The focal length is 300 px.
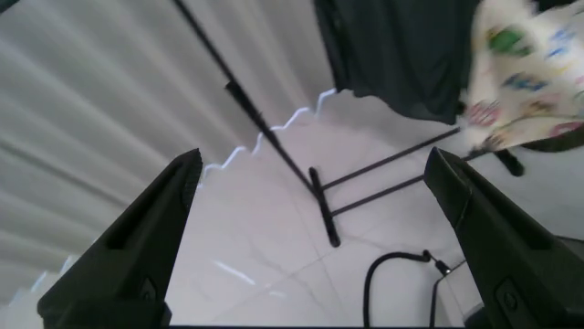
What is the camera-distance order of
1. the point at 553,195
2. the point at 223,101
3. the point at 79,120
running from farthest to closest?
the point at 223,101 → the point at 79,120 → the point at 553,195

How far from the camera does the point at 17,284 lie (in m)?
1.720

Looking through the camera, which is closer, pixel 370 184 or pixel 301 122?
pixel 370 184

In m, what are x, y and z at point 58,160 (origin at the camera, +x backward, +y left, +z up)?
(-1.292, 1.025, 0.027)

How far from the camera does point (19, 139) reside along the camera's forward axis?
116.9 cm

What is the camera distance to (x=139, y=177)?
151.5 cm

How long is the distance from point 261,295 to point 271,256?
0.533 feet

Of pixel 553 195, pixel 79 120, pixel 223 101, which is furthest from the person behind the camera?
pixel 223 101

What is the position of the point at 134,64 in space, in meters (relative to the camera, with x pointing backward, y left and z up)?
(-1.173, 0.624, 0.408)

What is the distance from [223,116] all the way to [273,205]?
512mm

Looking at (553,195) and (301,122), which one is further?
(301,122)

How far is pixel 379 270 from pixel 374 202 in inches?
10.73

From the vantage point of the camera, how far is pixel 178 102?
1.359 m

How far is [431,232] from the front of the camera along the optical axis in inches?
42.01

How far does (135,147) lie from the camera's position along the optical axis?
4.627 ft

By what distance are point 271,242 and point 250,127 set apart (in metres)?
0.642

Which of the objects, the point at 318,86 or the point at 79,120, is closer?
the point at 79,120

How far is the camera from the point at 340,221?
1.238 meters

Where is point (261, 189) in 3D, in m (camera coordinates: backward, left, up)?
(-1.501, 0.146, -0.118)

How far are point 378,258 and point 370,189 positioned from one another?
0.959 feet

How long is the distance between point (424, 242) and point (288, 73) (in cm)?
96.8

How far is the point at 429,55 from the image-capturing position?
0.711m

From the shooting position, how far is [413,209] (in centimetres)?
113.8
